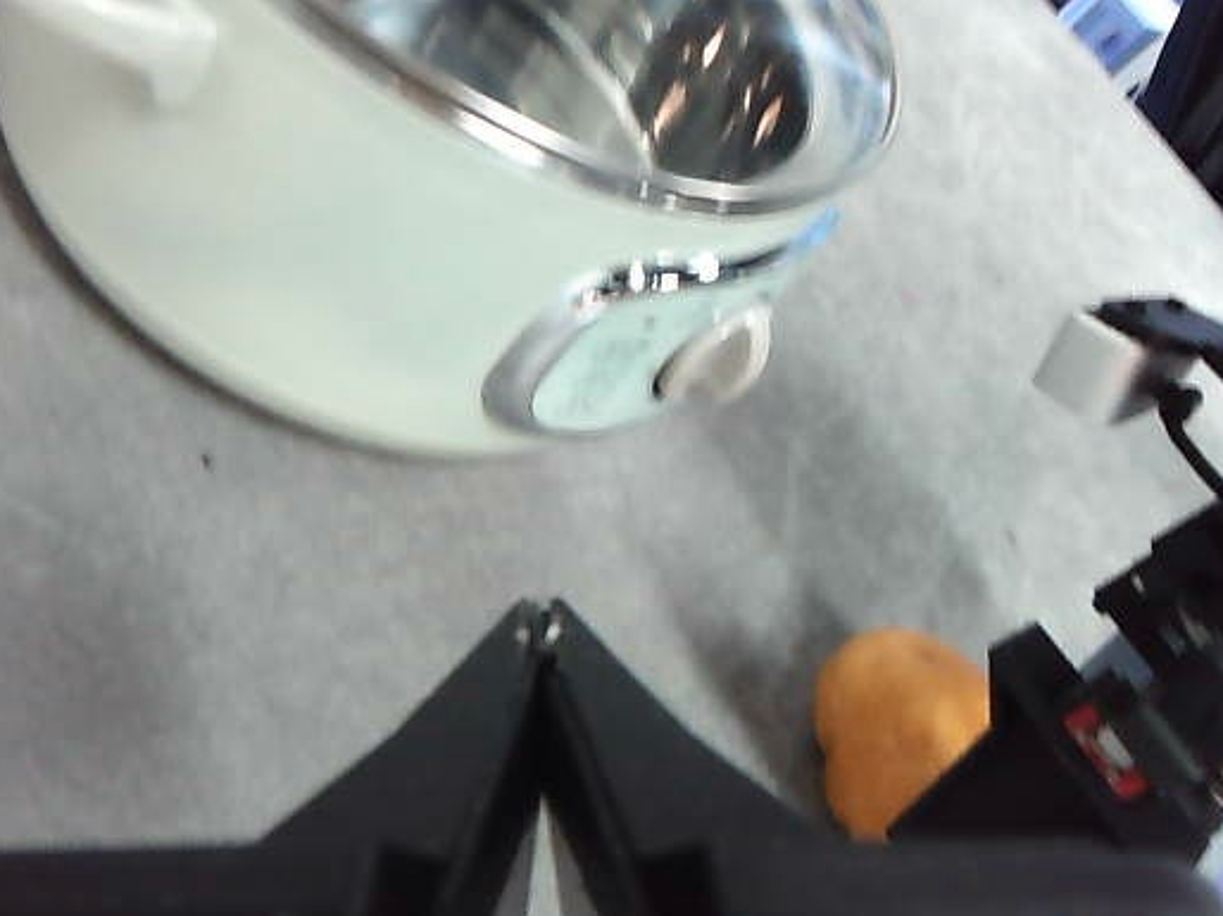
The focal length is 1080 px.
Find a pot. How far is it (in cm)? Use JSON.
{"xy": [450, 143], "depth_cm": 22.8}
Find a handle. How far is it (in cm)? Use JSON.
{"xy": [165, 41], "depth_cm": 22.7}
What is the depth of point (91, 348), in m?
0.32
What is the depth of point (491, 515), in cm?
35.3
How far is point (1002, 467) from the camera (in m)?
0.51
